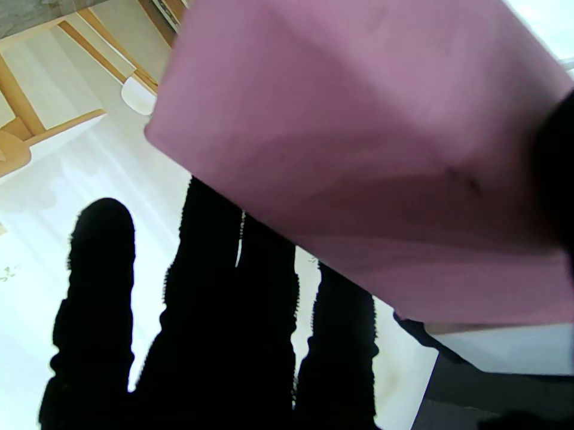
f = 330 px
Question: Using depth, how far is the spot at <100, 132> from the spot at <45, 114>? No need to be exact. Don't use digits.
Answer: Six centimetres

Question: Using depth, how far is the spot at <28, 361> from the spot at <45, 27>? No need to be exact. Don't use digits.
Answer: Thirty-seven centimetres

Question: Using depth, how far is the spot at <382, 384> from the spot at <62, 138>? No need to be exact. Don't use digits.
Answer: Seventy-one centimetres

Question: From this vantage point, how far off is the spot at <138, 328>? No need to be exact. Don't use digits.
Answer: Thirty-six centimetres

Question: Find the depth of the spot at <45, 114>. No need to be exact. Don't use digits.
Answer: Thirty-three centimetres

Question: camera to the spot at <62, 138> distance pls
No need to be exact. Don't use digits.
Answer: Thirty-four centimetres

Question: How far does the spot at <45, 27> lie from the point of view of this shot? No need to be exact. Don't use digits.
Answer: Thirty-four centimetres

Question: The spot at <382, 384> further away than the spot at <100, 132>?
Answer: Yes

